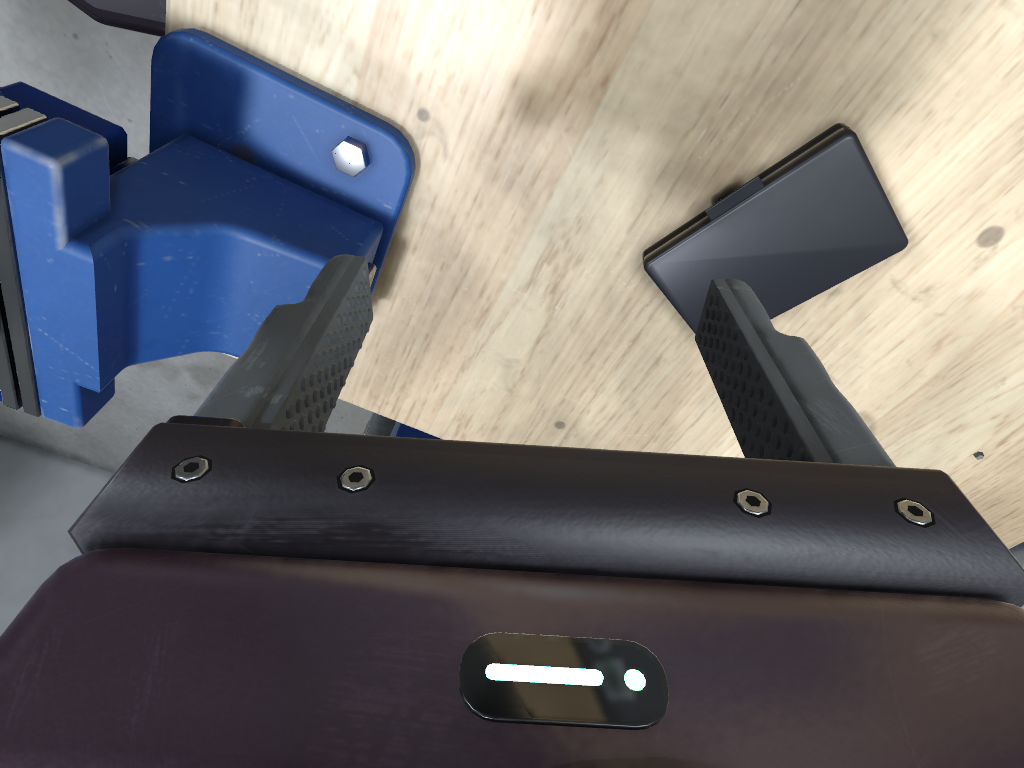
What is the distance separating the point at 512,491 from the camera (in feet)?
0.236

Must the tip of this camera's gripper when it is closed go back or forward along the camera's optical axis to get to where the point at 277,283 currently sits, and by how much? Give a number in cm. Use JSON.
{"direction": "forward", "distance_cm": 10.7}

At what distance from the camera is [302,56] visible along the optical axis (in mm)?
272

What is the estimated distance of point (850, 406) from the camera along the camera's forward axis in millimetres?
112

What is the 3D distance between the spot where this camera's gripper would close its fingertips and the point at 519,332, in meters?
0.199

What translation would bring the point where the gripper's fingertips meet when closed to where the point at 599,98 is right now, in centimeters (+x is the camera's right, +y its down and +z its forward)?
(3.4, -11.1, 10.8)

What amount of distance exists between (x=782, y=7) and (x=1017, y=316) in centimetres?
22.2

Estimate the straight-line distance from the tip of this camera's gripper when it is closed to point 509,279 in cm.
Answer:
18.0

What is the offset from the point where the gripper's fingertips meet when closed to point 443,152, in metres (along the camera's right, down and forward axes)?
(-0.042, -0.095, 0.132)

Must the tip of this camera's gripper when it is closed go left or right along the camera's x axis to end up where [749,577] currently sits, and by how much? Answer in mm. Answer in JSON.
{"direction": "right", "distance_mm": 20}

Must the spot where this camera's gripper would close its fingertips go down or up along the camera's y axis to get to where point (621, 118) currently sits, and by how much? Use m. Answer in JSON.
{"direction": "up", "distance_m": 0.104}

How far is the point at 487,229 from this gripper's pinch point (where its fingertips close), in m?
0.170

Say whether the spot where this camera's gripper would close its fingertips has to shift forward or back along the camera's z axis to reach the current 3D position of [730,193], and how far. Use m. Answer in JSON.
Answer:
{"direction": "forward", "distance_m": 0.115}

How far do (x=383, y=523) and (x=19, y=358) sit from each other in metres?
0.267

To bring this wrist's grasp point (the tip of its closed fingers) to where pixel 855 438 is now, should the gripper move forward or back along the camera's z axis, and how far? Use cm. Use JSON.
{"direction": "back", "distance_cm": 5.9}

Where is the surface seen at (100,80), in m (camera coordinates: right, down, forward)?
(-0.843, -0.622, 1.167)

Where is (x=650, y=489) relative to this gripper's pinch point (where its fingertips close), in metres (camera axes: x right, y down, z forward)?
(0.011, 0.038, -0.089)

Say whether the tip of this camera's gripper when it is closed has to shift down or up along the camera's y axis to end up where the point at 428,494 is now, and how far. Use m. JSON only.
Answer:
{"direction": "down", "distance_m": 0.038}

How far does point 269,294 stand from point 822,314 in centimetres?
30.2

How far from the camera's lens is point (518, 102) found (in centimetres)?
27.5
